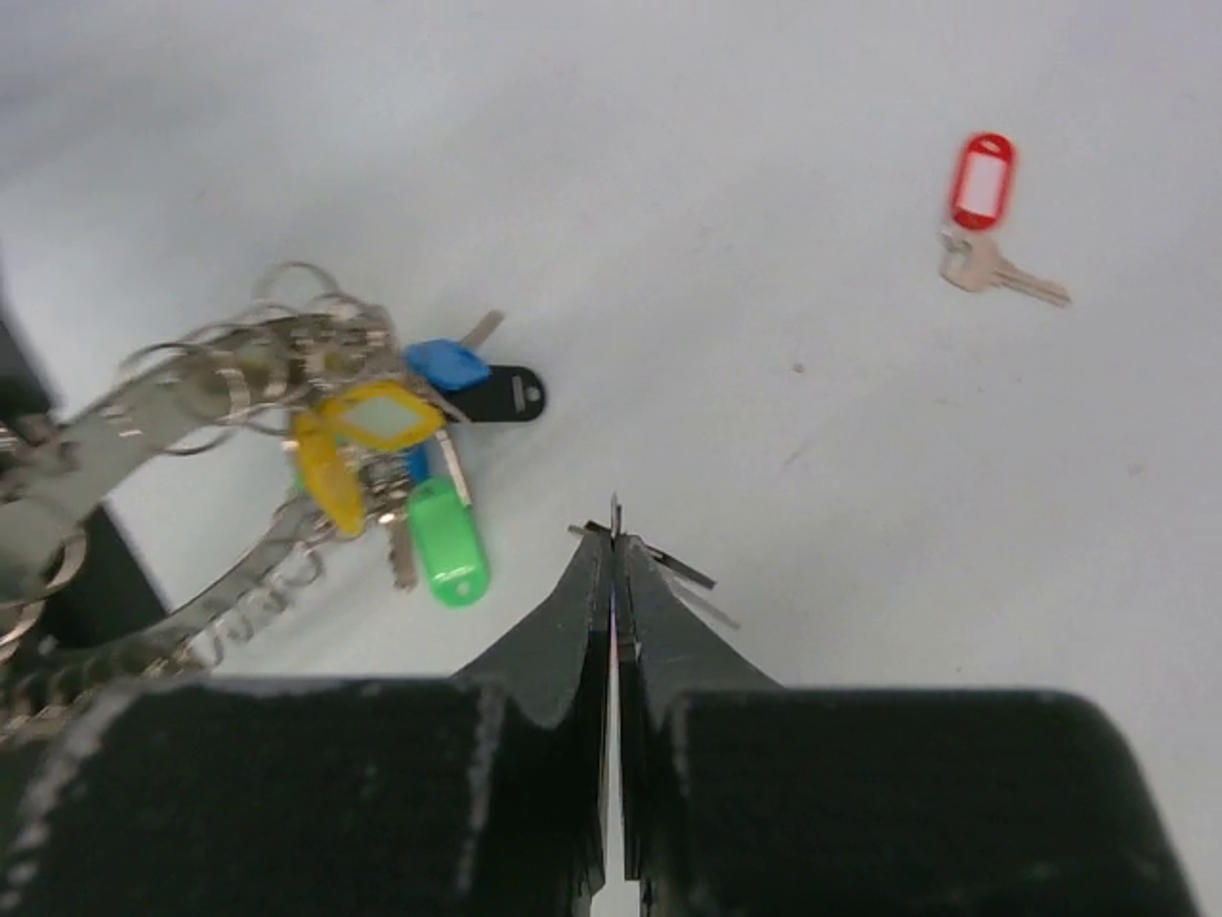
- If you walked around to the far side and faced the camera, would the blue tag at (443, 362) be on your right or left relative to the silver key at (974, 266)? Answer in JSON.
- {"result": "right"}
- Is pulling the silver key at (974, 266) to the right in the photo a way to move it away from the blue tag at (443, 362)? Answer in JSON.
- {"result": "yes"}
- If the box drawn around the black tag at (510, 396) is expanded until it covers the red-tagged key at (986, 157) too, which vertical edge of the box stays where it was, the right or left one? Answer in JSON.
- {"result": "left"}
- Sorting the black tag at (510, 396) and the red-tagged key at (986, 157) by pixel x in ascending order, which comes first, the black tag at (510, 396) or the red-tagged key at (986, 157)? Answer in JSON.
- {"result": "the black tag"}
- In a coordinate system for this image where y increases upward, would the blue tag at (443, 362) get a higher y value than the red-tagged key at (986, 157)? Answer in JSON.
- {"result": "no"}
